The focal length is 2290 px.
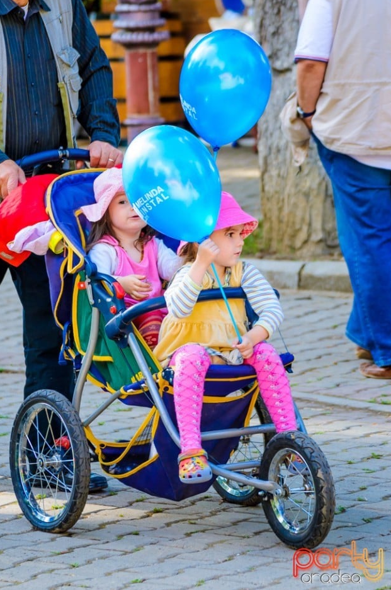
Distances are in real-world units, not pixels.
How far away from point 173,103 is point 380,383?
1742 cm

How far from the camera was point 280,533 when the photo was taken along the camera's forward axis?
7.48m

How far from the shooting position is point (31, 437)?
8784mm

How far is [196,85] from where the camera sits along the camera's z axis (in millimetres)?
8011

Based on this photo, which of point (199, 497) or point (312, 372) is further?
point (312, 372)

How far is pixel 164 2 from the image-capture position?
29.2 metres

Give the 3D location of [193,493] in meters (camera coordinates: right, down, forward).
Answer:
(-0.01, 0.68, 7.81)

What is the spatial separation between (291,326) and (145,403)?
656 centimetres

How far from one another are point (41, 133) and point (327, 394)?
299 cm

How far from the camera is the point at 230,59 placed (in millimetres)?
7972

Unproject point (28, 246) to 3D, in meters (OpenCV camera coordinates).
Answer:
(-0.61, -0.18, 8.34)

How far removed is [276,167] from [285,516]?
914 cm

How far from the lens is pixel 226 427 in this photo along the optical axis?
777 cm

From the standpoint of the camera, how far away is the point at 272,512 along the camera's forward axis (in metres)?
7.55

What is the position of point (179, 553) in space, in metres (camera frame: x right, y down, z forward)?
(-0.05, 0.85, 7.50)

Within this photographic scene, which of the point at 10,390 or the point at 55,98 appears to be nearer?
the point at 55,98

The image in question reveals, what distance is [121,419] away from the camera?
36.3 ft

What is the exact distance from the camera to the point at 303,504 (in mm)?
7485

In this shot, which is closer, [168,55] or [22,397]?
[22,397]

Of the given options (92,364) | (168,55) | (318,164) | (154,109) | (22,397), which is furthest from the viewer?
(168,55)

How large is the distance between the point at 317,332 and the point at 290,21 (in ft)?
9.82

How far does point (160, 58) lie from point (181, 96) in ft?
67.0

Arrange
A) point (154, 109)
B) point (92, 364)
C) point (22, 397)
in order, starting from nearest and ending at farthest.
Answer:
point (92, 364) → point (22, 397) → point (154, 109)
